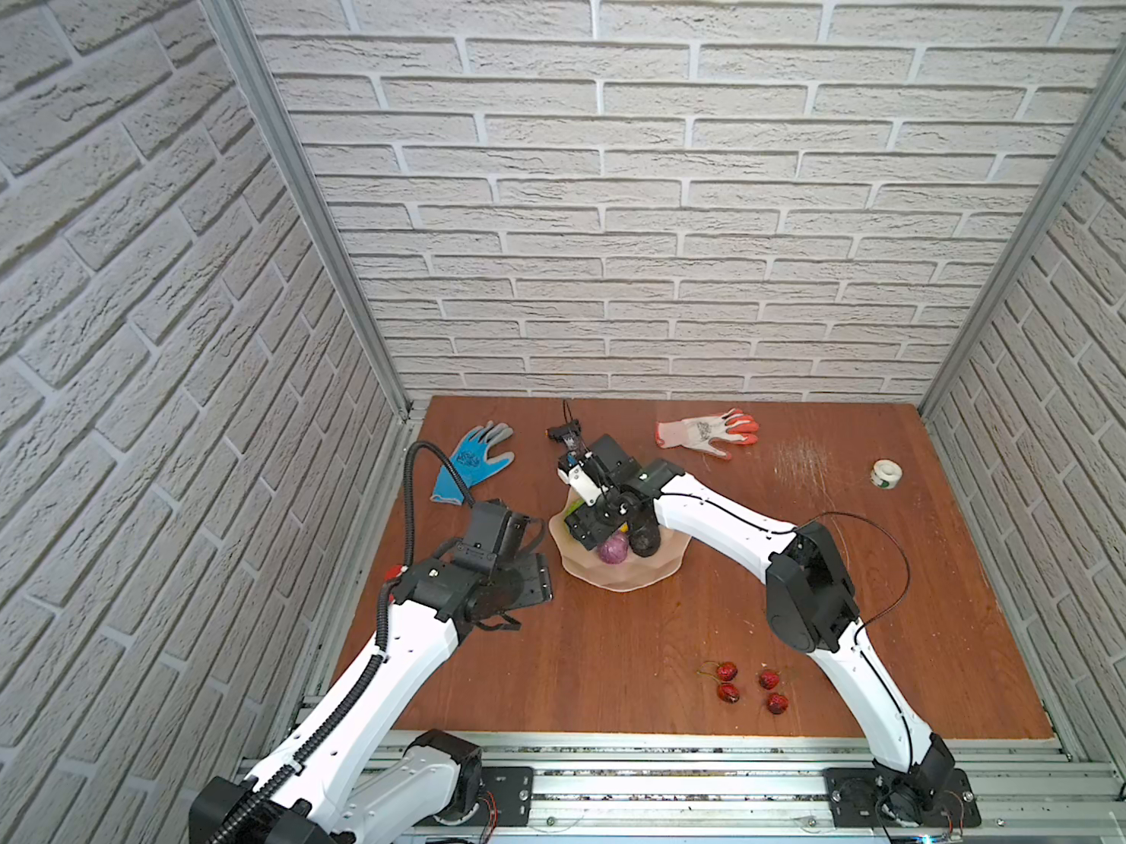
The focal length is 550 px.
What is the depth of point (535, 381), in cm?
123.5
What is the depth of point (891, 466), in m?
1.118
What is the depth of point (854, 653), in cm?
62.9
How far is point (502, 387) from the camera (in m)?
1.248
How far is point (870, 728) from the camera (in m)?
0.664
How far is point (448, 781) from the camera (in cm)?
62.7
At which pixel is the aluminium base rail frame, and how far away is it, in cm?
(650, 804), 75.5 cm
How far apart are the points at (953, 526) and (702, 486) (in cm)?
63.7
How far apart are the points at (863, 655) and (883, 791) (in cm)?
26.2
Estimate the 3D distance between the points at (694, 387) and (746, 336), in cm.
16.7
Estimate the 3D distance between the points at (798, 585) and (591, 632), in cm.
43.6
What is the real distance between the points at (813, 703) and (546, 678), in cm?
41.4
